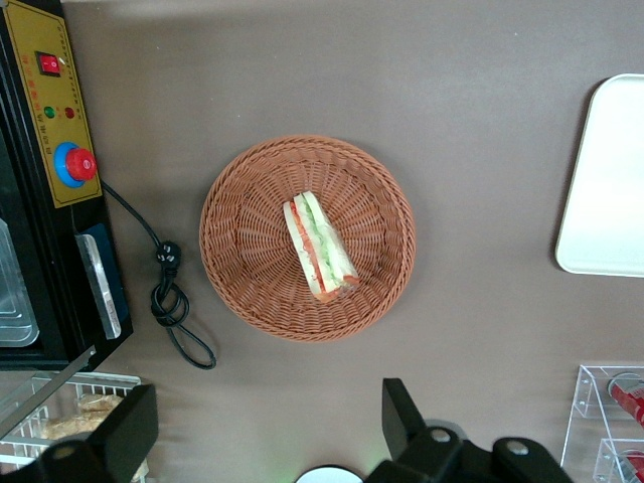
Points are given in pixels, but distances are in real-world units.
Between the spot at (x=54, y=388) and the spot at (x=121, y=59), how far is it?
About 0.430 m apart.

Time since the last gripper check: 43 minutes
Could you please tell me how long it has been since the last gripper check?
43 minutes

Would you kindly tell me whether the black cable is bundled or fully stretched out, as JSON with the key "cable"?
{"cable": "bundled"}

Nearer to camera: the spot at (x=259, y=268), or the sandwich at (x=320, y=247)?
Pretty sure it's the sandwich at (x=320, y=247).

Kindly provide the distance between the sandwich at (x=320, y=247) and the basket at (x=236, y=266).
About 0.158 m, straight-line.

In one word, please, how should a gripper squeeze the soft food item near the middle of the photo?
Gently

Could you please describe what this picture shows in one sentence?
A sandwich sits in a round brown wicker basket on a grey surface, with a black appliance with a yellow control panel on the left and a white tray on the right.

